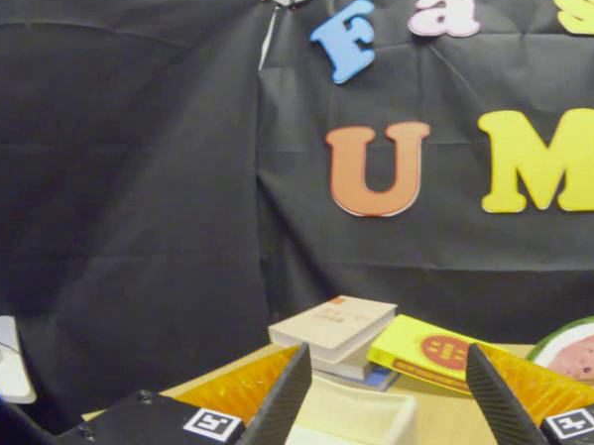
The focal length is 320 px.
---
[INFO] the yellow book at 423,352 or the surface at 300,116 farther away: The surface at 300,116
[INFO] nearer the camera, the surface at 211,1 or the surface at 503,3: The surface at 503,3
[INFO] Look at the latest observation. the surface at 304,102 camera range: 105.6 centimetres
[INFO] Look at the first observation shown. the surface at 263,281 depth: 116.3 centimetres
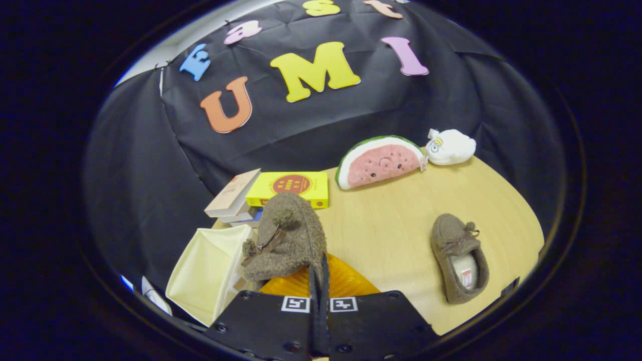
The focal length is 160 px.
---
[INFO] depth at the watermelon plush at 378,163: 47.5 centimetres
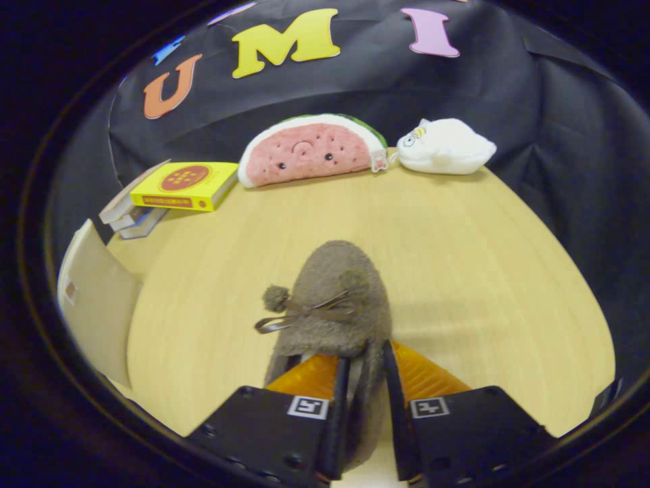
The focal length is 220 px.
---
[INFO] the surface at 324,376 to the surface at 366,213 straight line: 27.4 centimetres
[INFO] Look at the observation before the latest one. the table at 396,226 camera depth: 35.0 centimetres
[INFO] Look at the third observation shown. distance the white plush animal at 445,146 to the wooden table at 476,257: 24.5 centimetres
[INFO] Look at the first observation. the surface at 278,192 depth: 108.8 centimetres
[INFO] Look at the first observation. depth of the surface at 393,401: 28.8 centimetres
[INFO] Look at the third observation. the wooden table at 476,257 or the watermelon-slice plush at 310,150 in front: The wooden table
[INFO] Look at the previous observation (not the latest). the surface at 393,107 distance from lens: 64.4 centimetres
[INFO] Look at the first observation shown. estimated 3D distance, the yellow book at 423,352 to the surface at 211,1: 139.2 centimetres
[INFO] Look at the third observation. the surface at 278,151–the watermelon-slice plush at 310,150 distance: 6.2 centimetres
